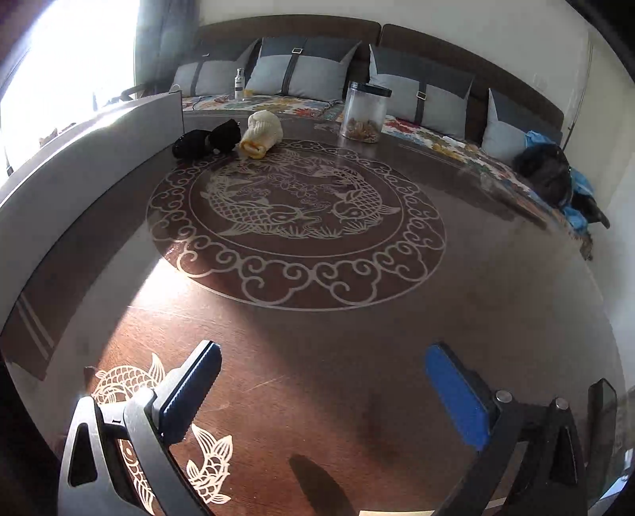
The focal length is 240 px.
the depth at the surface at <291, 419>?
A) 0.516 m B) 0.249 m C) 0.058 m D) 0.120 m
=> D
Depth to the surface at <356, 154>, please.
A) 0.205 m B) 0.685 m C) 1.251 m D) 0.375 m
=> D
depth of the surface at <114, 253>
A) 0.321 m B) 0.175 m C) 1.078 m D) 0.588 m
=> B
